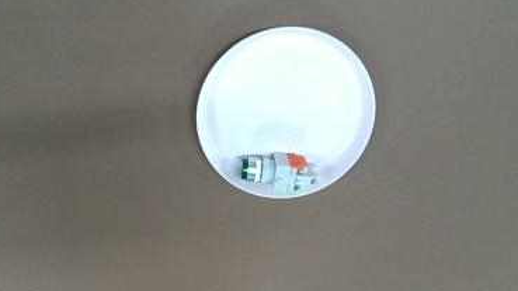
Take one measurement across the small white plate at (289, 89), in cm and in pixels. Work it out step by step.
Real span ≈ 18.4 cm
Edge pixels: (197, 112), (374, 112)
Span in pixels = 374 - 197 = 177 px
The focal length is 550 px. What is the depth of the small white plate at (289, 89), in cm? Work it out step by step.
Distance = focal length · real span / span in pixels = 550 · 18.4 / 177 = 57.2 cm
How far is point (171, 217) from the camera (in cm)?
62.5
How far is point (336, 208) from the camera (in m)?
0.625
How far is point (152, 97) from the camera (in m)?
0.567
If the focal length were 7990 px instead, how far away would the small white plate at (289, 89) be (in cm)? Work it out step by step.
Distance = focal length · real span / span in pixels = 7990 · 18.4 / 177 = 830.6 cm
